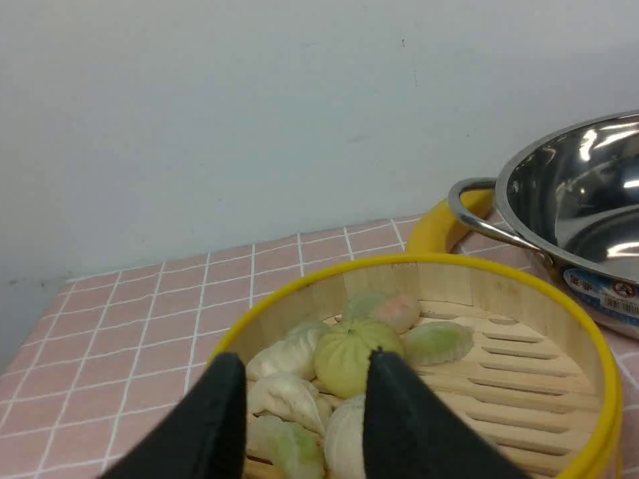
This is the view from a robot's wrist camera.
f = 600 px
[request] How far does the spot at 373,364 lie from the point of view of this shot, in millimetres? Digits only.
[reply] 109
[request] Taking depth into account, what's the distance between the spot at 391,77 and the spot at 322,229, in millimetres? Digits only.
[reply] 158
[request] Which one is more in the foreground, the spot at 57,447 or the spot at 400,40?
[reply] spot at 57,447
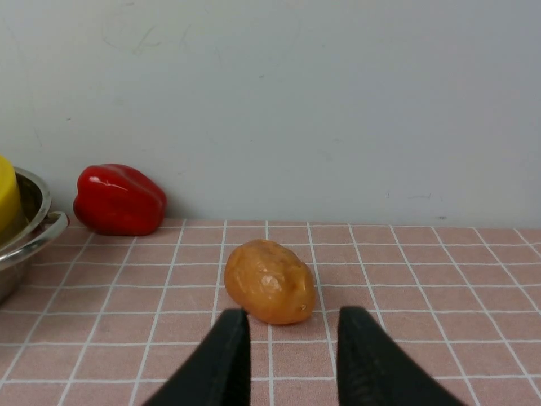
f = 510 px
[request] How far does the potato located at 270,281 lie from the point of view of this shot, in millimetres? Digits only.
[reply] 386
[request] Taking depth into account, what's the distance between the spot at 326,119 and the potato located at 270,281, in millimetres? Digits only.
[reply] 216
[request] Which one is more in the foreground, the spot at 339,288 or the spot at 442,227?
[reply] spot at 339,288
